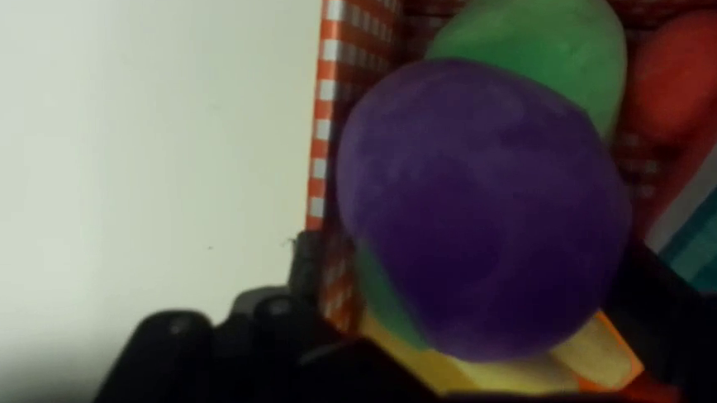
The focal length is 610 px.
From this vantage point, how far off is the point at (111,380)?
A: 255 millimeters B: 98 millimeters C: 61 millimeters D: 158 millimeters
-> B
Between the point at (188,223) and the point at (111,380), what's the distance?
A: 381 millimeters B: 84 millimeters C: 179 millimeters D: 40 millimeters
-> C
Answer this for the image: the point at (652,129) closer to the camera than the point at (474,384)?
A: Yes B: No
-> B
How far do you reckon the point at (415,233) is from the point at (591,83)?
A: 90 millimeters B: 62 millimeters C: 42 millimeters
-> A
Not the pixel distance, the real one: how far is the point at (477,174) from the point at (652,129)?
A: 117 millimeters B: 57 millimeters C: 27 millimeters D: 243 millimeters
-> A
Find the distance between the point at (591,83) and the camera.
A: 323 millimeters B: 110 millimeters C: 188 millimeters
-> C
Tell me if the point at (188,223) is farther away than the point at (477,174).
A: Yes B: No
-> A
